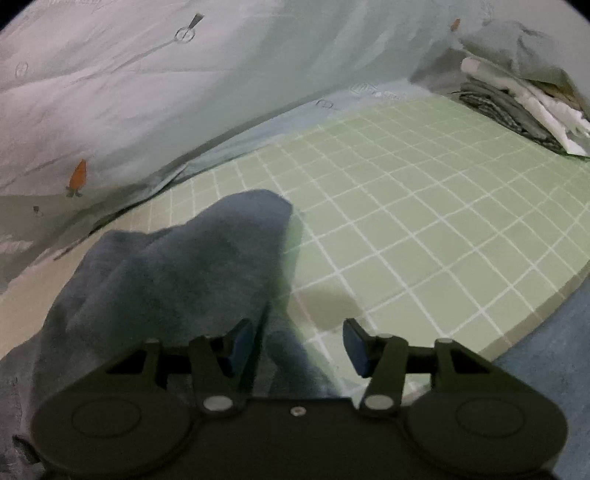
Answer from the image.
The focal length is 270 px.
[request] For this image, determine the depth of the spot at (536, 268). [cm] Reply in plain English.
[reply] In this image, the depth of the spot at (536, 268) is roughly 17cm.
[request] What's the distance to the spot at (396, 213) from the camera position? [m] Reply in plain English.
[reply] From the lens, the spot at (396, 213) is about 0.25m away.
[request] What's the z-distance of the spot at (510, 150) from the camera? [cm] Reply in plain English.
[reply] The camera sees the spot at (510, 150) at a depth of 29cm.
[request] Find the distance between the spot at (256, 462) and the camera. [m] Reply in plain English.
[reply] The camera sees the spot at (256, 462) at a depth of 0.04m.
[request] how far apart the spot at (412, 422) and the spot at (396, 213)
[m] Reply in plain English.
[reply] The distance of the spot at (412, 422) from the spot at (396, 213) is about 0.22m.
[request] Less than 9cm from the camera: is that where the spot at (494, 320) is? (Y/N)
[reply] N.
